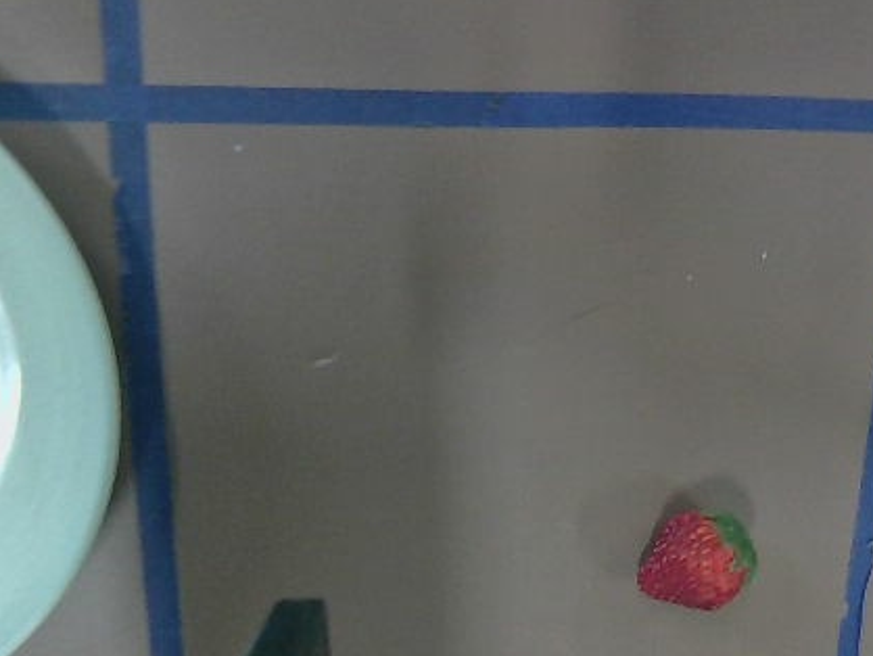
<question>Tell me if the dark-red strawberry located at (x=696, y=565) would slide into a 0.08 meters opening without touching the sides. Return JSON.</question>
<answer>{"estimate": true}</answer>
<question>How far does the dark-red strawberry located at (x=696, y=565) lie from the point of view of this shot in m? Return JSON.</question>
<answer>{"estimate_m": 0.308}</answer>
